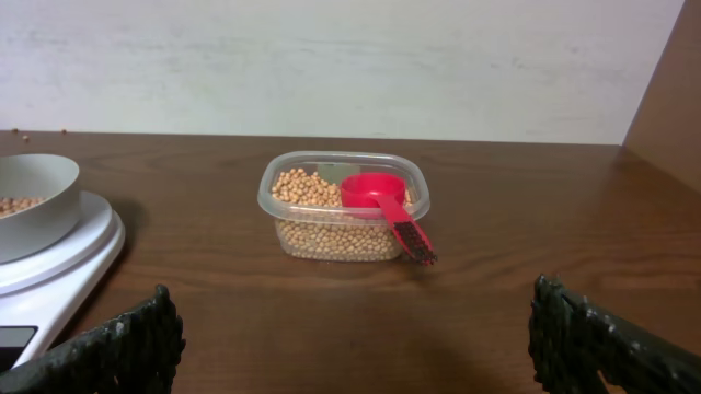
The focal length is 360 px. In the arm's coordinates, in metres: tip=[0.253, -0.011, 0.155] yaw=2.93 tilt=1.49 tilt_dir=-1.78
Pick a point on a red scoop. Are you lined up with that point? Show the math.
Red scoop: at (386, 186)
Where the gripper would land, going straight down: below the picture
Error right in the picture ≈ 0.040 m
Error up in the picture ≈ 0.256 m
Picture right, in the arm's axes = (cos(yaw), sin(yaw)) = (cos(2.93), sin(2.93)) = (-0.978, 0.210)
Picture up, in the arm's axes = (-sin(yaw), cos(yaw)) = (-0.210, -0.978)
Move = error right × picture right + error up × picture up = 0.040 × (-0.978, 0.210) + 0.256 × (-0.210, -0.978) = (-0.093, -0.242) m
New position = tip + move = (0.253, -0.011) + (-0.093, -0.242) = (0.160, -0.253) m
Length of the move = √((-0.093)² + (-0.242)²) = 0.259 m
Lined up (within 0.02 m)? 0.259 ≥ 0.02, so no
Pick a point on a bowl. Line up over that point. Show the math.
Bowl: at (37, 175)
Where the gripper would land, going straight down: below the picture
Error right in the picture ≈ -0.293 m
Error up in the picture ≈ 0.231 m
Picture right, in the arm's axes = (cos(yaw), sin(yaw)) = (cos(2.93), sin(2.93)) = (-0.978, 0.210)
Picture up, in the arm's axes = (-sin(yaw), cos(yaw)) = (-0.210, -0.978)
Move = error right × picture right + error up × picture up = -0.293 × (-0.978, 0.210) + 0.231 × (-0.210, -0.978) = (0.238, -0.287) m
New position = tip + move = (0.253, -0.011) + (0.238, -0.287) = (0.491, -0.298) m
Length of the move = √(0.238² + (-0.287)²) = 0.373 m
Already lined up (within 0.02 m)? 0.373 ≥ 0.02, so no
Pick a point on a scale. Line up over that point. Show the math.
Scale: at (49, 279)
Where the gripper would land, going straight down: below the picture
Error right in the picture ≈ -0.236 m
Error up in the picture ≈ 0.145 m
Picture right, in the arm's axes = (cos(yaw), sin(yaw)) = (cos(2.93), sin(2.93)) = (-0.978, 0.210)
Picture up, in the arm's axes = (-sin(yaw), cos(yaw)) = (-0.210, -0.978)
Move = error right × picture right + error up × picture up = -0.236 × (-0.978, 0.210) + 0.145 × (-0.210, -0.978) = (0.200, -0.191) m
New position = tip + move = (0.253, -0.011) + (0.200, -0.191) = (0.453, -0.202) m
Length of the move = √(0.200² + (-0.191)²) = 0.277 m
Already lined up (within 0.02 m)? 0.277 ≥ 0.02, so no
